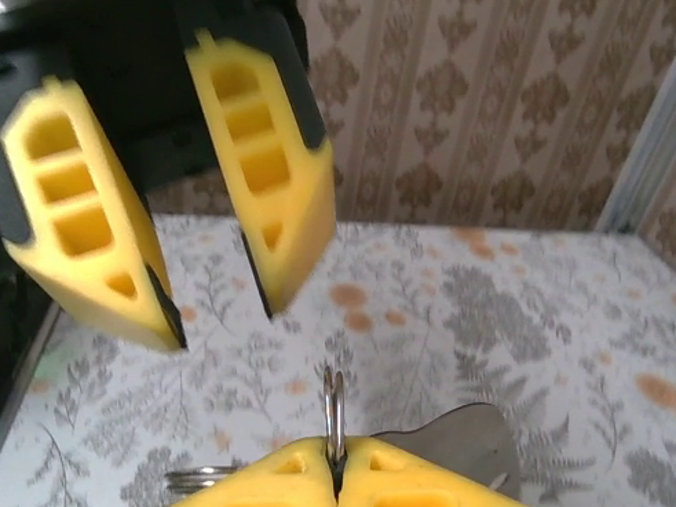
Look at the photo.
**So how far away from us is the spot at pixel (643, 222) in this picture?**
Approximately 79.6 centimeters.

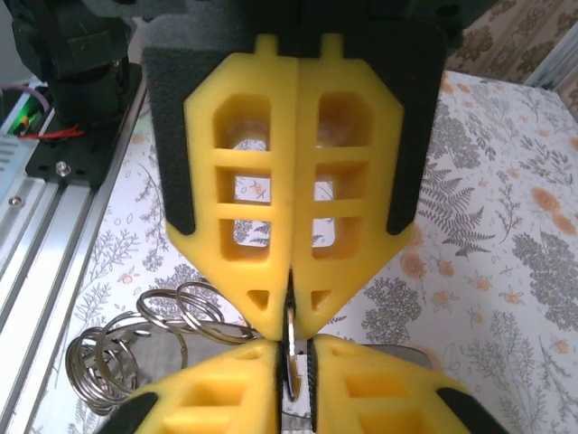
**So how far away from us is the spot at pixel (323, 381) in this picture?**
Approximately 6.8 centimeters.

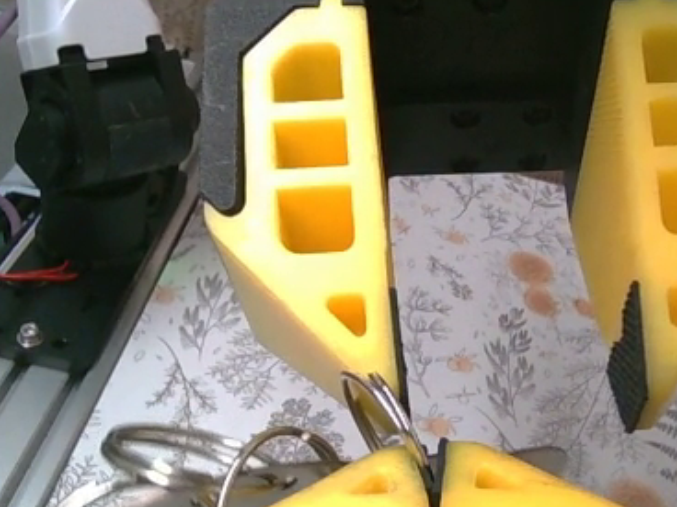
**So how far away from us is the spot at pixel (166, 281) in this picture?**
Approximately 49.3 centimeters.

